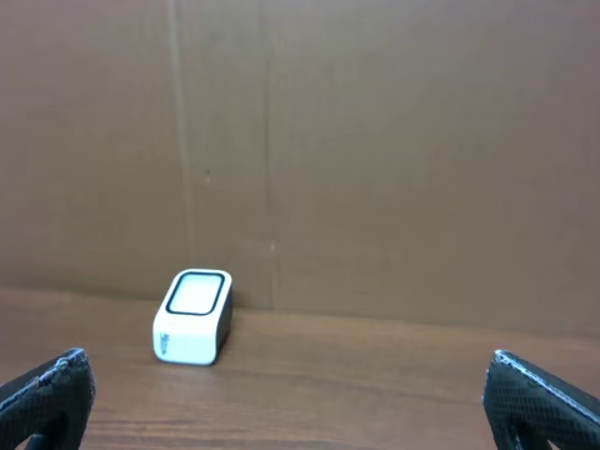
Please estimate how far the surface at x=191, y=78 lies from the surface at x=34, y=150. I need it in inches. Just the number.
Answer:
13.1
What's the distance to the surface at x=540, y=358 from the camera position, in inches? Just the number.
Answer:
21.8
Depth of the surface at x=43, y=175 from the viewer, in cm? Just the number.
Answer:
70.6
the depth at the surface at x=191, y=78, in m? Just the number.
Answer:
0.601
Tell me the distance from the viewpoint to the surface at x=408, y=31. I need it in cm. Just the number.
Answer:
52.9
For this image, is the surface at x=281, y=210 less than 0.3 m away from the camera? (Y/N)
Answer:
N
